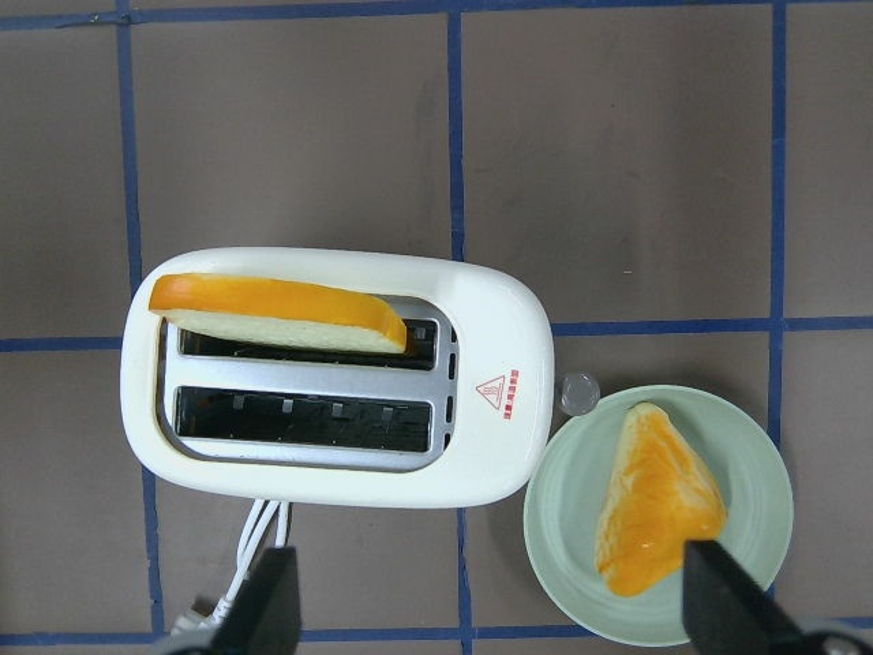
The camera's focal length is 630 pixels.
Query: What's the approach-axis offset to the white two-slot toaster located at x=505, y=329 from the fingertips?
Result: Approx. 163 millimeters
Query: How far laterally do the gripper fingers have to travel to be aligned with the white two-slot toaster located at x=505, y=329?
Result: 21 millimeters to the right
